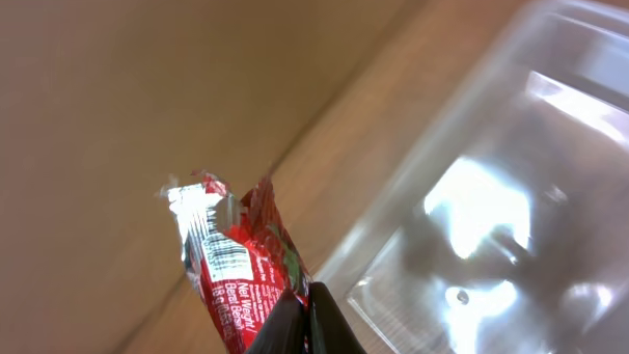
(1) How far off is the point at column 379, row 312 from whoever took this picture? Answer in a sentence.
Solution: The camera is separated from the point at column 379, row 312 by 34.8 centimetres.
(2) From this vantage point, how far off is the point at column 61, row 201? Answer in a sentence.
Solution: The depth at the point at column 61, row 201 is 25.4 centimetres.
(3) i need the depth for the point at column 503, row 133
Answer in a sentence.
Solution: In this image, the depth of the point at column 503, row 133 is roughly 31.7 centimetres.
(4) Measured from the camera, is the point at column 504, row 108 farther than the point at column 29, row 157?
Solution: yes
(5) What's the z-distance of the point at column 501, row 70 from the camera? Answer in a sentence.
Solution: The point at column 501, row 70 lies at roughly 28.5 centimetres from the camera.
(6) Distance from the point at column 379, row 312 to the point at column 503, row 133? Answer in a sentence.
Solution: Between the point at column 503, row 133 and the point at column 379, row 312, the distance is 21.4 centimetres.
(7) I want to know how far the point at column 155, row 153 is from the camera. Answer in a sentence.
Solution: Along the camera's viewing axis, the point at column 155, row 153 is 28.5 centimetres out.
